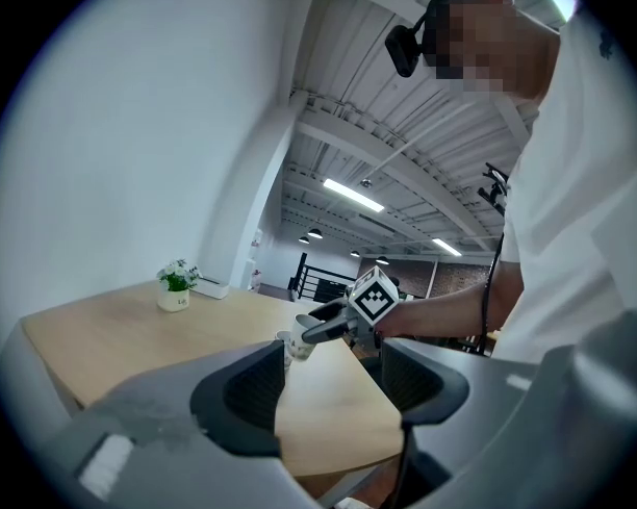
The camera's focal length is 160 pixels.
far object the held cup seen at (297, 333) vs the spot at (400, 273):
the spot at (400, 273)
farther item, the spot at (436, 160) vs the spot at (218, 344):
the spot at (436, 160)
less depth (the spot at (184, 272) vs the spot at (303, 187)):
the spot at (184, 272)
